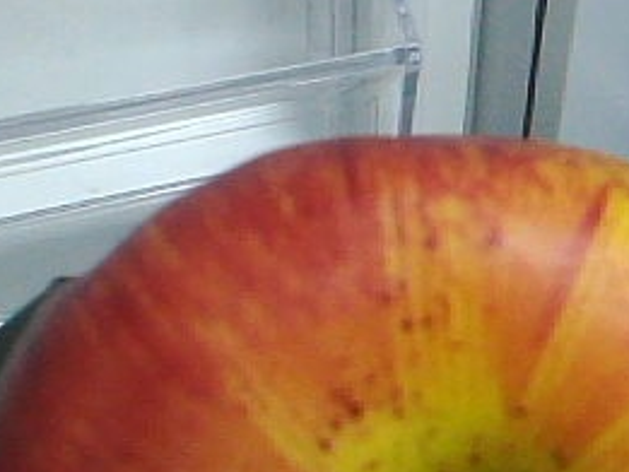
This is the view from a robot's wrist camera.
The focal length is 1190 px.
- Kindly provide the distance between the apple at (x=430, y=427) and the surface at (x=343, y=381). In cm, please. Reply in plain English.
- The real-world distance between the apple at (x=430, y=427) and the surface at (x=343, y=381) is approximately 0.7 centimetres.
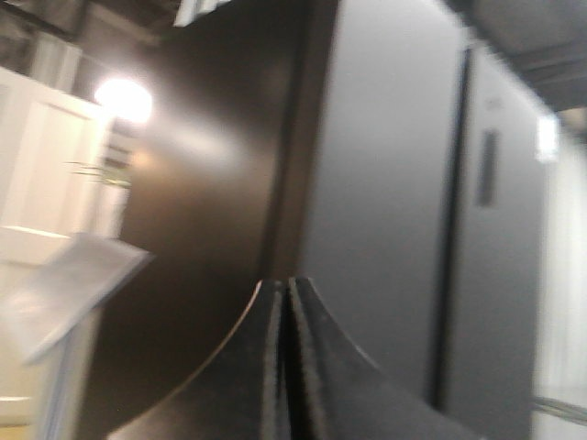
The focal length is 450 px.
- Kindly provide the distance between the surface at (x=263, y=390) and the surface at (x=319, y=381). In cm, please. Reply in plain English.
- The real-world distance between the surface at (x=263, y=390) and the surface at (x=319, y=381) is approximately 0.9 centimetres.
